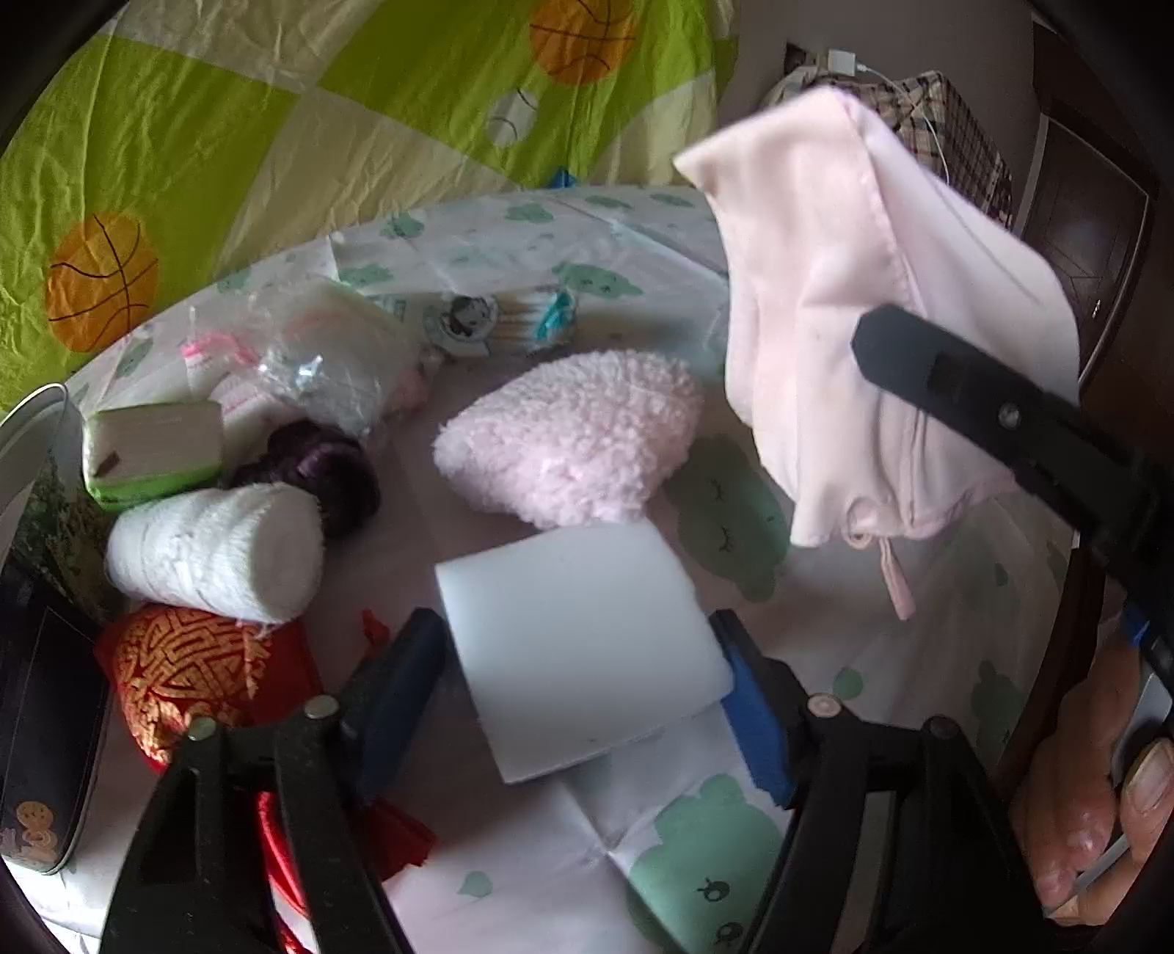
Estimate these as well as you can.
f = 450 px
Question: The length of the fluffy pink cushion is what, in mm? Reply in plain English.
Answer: It's 80mm long.

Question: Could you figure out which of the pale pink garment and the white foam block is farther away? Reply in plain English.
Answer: The white foam block is more distant.

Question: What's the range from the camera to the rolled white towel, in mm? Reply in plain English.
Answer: Looks like 77mm.

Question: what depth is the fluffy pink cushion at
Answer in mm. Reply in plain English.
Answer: Approximately 120mm.

